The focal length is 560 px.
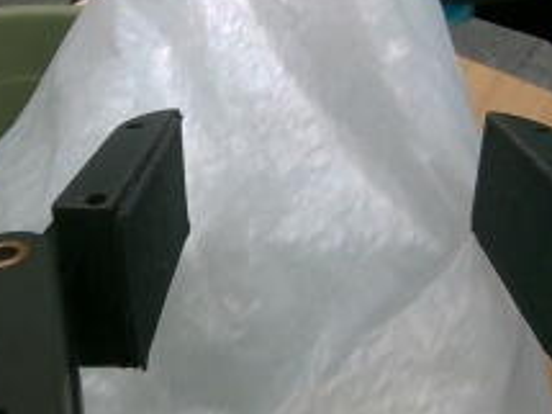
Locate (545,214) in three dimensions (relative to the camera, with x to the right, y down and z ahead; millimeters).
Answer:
(42, 1, 86)

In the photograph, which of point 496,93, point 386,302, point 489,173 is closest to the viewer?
point 489,173

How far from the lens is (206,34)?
6.48 inches

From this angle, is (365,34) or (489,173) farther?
(365,34)

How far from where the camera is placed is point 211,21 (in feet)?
0.541

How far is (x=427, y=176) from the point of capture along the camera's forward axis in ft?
0.488

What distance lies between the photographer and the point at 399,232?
14.8 cm

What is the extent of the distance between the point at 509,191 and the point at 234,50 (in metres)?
0.094

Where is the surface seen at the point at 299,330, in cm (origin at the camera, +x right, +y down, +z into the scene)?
(0.6, 3.2, 14.8)

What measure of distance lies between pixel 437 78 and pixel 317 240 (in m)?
0.057

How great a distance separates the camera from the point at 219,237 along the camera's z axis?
151 mm

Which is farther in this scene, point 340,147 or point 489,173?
point 340,147

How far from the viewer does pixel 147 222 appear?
3.45 inches

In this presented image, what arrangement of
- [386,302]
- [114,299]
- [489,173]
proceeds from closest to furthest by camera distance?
[114,299], [489,173], [386,302]

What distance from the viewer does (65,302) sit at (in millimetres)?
71

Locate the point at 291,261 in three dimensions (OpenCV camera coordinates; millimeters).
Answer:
(4, 14, 148)

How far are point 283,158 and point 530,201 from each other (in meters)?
0.076

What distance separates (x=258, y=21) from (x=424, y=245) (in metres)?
0.080

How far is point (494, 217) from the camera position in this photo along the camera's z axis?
0.104 meters

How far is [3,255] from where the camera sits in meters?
0.076

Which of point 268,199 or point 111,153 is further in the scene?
point 268,199

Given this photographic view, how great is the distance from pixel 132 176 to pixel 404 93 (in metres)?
0.091
